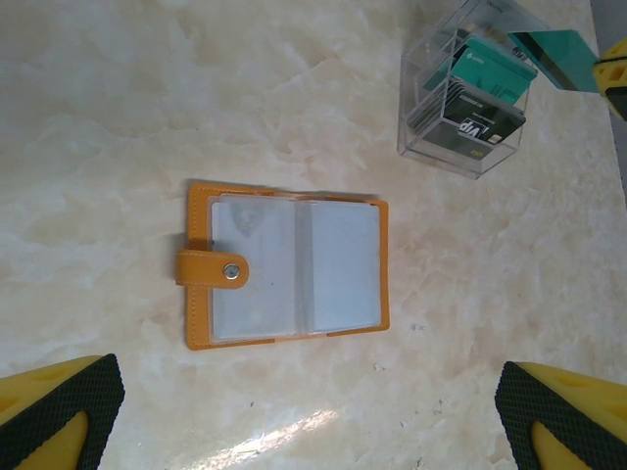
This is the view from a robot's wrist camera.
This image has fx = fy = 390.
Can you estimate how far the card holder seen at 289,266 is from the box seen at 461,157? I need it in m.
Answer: about 0.212 metres
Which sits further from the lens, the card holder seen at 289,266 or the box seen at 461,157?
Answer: the box
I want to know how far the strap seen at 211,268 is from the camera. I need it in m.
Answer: about 0.228 metres
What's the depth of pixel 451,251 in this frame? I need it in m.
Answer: about 0.359 metres
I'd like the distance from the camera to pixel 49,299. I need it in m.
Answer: about 0.204 metres
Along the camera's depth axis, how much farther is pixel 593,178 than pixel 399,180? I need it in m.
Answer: about 0.171 metres
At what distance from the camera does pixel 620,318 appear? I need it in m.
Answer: about 0.506 metres
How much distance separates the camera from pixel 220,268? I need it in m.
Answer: about 0.230 metres
